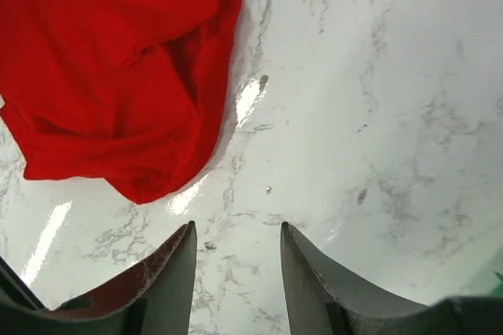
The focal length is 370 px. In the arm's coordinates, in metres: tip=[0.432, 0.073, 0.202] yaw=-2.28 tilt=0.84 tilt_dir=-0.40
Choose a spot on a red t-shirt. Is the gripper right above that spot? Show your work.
Red t-shirt: at (104, 62)
Going straight down, the gripper lands at: (305, 192)
Offset right in the picture ~ -0.200 m
Offset up in the picture ~ 0.127 m
Picture right, in the arm's axes = (cos(yaw), sin(yaw)) = (cos(-2.28), sin(-2.28)) = (-0.651, -0.759)
Picture up, in the arm's axes = (-sin(yaw), cos(yaw)) = (0.759, -0.651)
Move = offset right * picture right + offset up * picture up = -0.200 * (-0.651, -0.759) + 0.127 * (0.759, -0.651) = (0.227, 0.069) m
New position = tip + move = (0.432, 0.073) + (0.227, 0.069) = (0.659, 0.142) m
Distance to move = sqrt(0.227**2 + 0.069**2) = 0.237 m
Lined up (within 0.02 m)? 0.237 >= 0.02, so no
